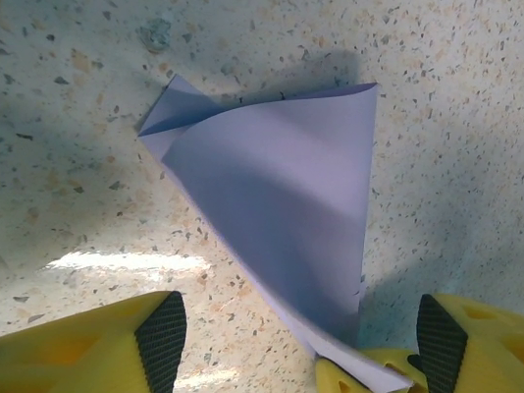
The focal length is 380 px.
Moving straight along its axis, the tool tip reaches the level of the thin pale-purple paper sheet at (274, 173) after two inches.
